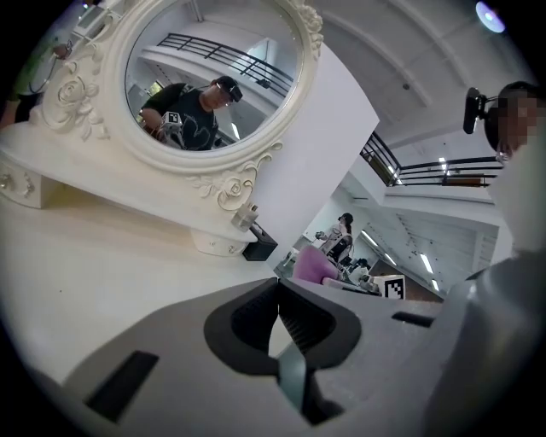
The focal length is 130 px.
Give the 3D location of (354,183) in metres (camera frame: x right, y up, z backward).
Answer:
(1.815, 0.749, -2.612)

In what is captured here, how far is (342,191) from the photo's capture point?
11.719 feet

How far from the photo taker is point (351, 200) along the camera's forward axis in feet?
11.92

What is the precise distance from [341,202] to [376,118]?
318.3 centimetres

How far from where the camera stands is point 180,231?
331 mm

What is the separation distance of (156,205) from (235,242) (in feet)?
0.78

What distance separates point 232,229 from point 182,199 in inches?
6.73

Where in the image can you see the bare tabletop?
[93,281]

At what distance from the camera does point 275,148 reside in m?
0.42

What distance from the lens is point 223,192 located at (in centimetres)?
39.1

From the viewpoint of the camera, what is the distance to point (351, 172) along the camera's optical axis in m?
2.31

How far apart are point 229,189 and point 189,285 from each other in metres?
0.28

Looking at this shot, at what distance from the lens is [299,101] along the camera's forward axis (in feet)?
1.18

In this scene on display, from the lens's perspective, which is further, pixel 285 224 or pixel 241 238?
pixel 285 224

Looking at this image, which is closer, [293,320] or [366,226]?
[293,320]

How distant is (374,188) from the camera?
2440 mm

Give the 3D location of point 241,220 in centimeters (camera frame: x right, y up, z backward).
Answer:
(-10.6, -1.5, -40.8)

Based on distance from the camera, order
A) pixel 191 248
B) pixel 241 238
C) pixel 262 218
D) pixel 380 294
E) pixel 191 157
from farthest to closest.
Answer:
pixel 262 218 > pixel 241 238 > pixel 191 248 > pixel 191 157 > pixel 380 294
